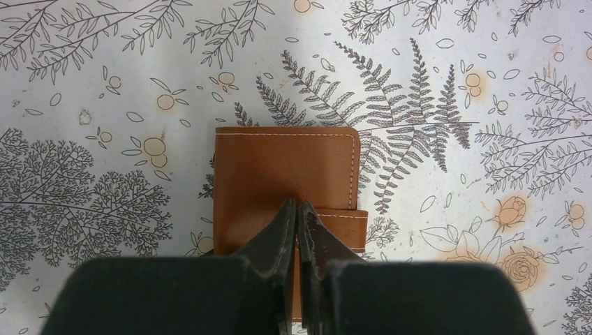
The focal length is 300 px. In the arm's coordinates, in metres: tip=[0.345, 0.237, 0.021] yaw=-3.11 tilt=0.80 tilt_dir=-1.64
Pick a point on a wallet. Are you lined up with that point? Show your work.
Wallet: pixel (278, 163)
Spot straight below the gripper: (294, 200)
Error right in the image ~ -0.009 m
Error up in the image ~ 0.022 m
Image right, in the arm's axes = (cos(yaw), sin(yaw)) = (cos(-3.11), sin(-3.11)) = (-1.000, -0.032)
Image up, in the arm's axes = (-sin(yaw), cos(yaw)) = (0.032, -1.000)
Move = error right * image right + error up * image up = -0.009 * (-1.000, -0.032) + 0.022 * (0.032, -1.000) = (0.010, -0.022) m
New position = tip + move = (0.345, 0.237) + (0.010, -0.022) = (0.355, 0.215) m
Length of the move = sqrt(0.010**2 + (-0.022)**2) = 0.024 m
Lined up (within 0.02 m)? 0.024 >= 0.02, so no
